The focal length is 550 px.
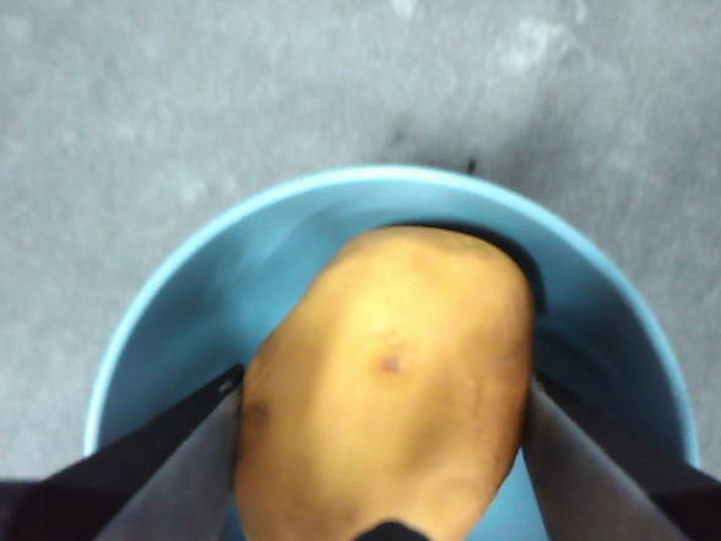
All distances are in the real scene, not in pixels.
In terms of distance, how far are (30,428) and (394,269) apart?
0.139 meters

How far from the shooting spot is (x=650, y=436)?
0.111m

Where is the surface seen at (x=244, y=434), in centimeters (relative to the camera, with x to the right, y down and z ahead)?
(-2.4, 3.4, 11.4)

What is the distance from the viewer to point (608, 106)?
165 millimetres

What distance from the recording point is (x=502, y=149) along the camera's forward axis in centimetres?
16.7

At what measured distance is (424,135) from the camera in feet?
0.559

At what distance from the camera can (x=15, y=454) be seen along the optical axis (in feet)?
0.584

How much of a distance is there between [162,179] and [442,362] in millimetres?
119

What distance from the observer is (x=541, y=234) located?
114 mm

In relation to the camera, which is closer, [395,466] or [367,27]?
[395,466]

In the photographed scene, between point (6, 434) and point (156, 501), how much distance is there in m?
0.124

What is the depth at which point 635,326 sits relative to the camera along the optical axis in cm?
10.7

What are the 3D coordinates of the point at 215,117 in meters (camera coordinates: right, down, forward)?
(-0.046, -0.049, 0.178)

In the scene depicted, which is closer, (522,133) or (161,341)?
(161,341)

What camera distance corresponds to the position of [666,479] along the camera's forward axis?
0.268 ft

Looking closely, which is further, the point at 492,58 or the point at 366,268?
the point at 492,58

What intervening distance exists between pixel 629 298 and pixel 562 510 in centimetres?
4.2
